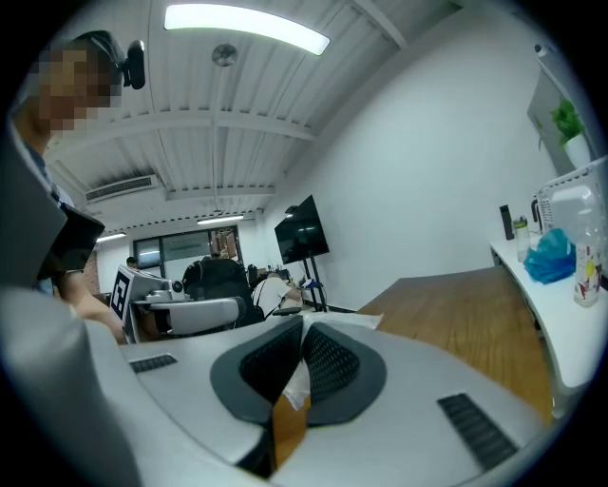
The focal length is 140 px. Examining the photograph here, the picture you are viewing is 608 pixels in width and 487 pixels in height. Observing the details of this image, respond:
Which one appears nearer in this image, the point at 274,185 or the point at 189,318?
the point at 189,318

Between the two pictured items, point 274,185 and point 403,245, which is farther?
point 274,185

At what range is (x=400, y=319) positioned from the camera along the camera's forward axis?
1.243 ft

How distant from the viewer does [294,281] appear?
3.102m

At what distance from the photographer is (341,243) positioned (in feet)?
5.830

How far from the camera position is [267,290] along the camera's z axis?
1590 millimetres

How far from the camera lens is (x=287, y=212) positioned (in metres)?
2.130

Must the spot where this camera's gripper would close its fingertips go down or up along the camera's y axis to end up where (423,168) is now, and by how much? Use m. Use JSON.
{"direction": "up", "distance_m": 0.633}

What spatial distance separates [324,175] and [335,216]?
1.958 feet

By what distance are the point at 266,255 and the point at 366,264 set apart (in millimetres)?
3306

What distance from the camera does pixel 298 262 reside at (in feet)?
9.220

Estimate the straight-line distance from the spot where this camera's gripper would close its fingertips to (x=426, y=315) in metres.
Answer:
0.485

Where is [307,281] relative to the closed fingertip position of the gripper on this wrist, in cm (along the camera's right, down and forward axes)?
(6.1, 47.9, 178.3)

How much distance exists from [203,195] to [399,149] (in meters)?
3.171

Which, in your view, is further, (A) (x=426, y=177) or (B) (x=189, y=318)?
(A) (x=426, y=177)

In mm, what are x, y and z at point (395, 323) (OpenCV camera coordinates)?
(289, 257, 366)

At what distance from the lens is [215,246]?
3.732m

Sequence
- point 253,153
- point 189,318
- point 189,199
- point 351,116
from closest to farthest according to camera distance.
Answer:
point 189,318
point 351,116
point 253,153
point 189,199

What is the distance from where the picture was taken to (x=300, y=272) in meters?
2.805

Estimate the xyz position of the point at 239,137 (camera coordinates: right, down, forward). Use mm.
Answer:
(-889, -1462, 1649)

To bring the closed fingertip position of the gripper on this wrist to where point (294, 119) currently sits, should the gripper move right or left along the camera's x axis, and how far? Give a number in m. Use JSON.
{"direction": "left", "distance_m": 0.106}

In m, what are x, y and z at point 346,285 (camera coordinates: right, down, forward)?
(0.566, 0.582, 1.795)

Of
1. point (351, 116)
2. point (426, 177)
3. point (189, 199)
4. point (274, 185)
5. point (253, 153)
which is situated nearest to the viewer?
point (426, 177)

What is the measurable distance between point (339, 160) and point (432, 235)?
4.250ft

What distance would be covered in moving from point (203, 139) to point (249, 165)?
945 mm

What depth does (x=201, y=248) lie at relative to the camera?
3.557 meters

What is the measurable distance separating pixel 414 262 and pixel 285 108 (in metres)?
2.216
